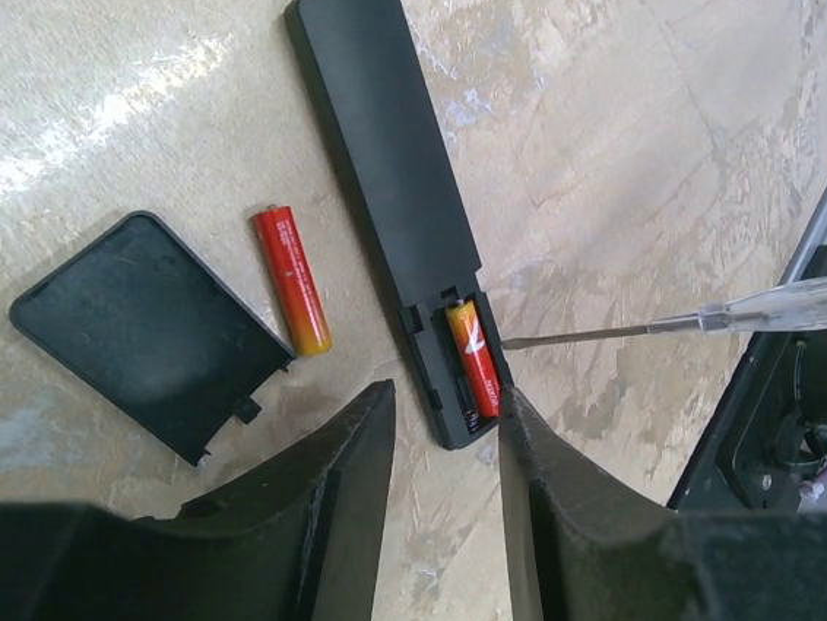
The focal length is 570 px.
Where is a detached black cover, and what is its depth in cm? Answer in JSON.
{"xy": [146, 329], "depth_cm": 14.0}
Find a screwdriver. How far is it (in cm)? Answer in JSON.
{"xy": [767, 301], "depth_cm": 14.6}
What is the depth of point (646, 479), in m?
0.289
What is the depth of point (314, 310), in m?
0.163
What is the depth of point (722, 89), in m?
0.327
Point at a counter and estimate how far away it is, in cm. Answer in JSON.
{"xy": [658, 124], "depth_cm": 28.6}
